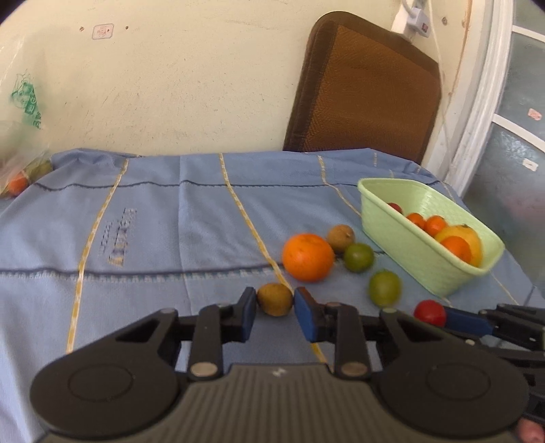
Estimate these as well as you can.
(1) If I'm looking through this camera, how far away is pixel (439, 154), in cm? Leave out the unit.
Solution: 54.7
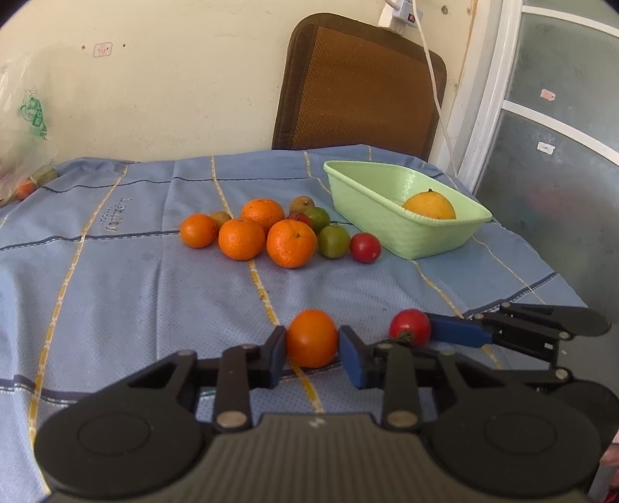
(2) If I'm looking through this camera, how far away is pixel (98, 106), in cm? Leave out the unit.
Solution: 31.0
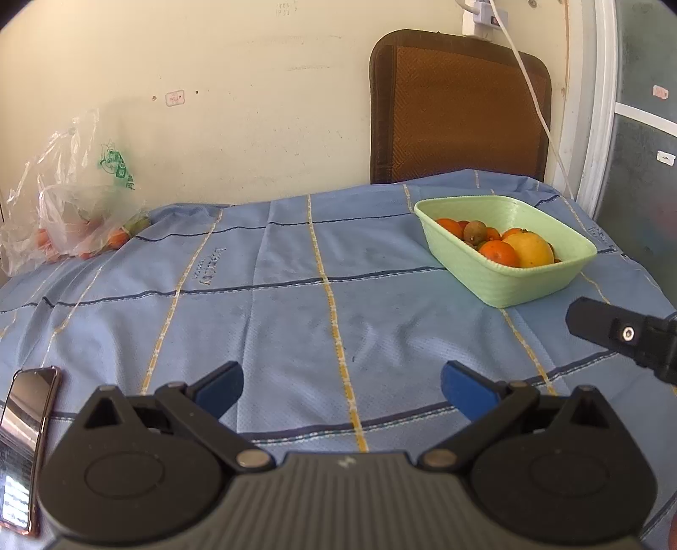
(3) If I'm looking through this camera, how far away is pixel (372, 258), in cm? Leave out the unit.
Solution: 34.4
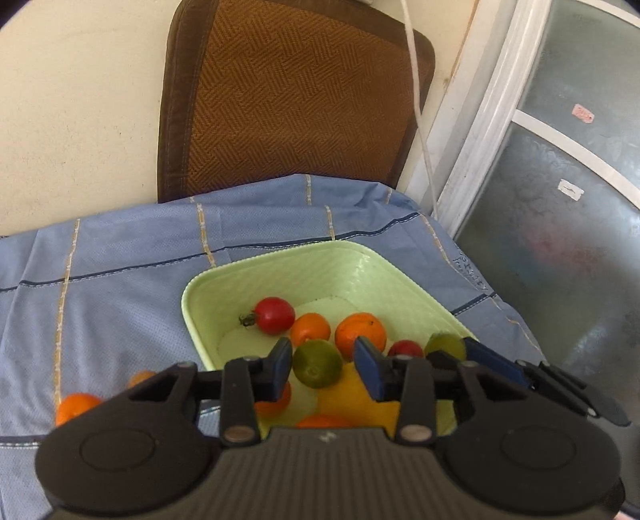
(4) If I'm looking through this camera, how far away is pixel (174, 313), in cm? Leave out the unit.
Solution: 21.5
